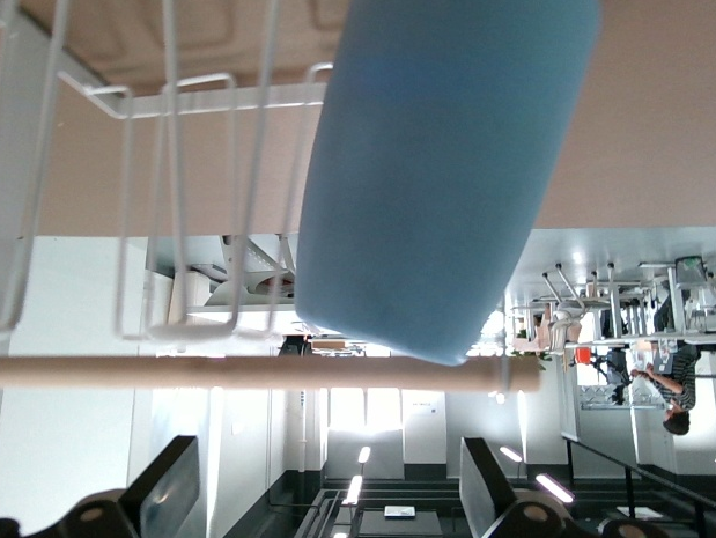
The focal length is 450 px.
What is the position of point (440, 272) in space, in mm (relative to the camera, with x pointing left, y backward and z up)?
(-28, -151, -1)

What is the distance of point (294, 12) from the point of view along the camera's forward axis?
0.217 m

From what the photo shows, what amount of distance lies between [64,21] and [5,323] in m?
0.149

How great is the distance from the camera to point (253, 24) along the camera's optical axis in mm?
224

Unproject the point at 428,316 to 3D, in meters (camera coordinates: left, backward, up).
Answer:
(-0.024, -0.152, -0.016)

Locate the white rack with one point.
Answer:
(172, 167)

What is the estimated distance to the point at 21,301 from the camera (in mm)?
225

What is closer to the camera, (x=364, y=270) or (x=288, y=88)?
(x=364, y=270)

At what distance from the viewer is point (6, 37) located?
0.234 meters

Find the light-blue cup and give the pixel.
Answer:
[440,167]

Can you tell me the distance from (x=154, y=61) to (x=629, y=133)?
1.084 feet

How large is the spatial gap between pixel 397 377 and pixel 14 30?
0.255 metres

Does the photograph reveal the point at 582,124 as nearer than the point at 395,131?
No

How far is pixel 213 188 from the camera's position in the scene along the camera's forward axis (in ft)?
1.420

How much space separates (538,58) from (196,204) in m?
0.396

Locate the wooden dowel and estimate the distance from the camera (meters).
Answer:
(220, 374), 0.177 meters

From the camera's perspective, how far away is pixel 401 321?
152mm

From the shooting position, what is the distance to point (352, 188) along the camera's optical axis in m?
0.155

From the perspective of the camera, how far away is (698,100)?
0.960 ft

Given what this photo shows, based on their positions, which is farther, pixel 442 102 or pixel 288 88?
pixel 288 88
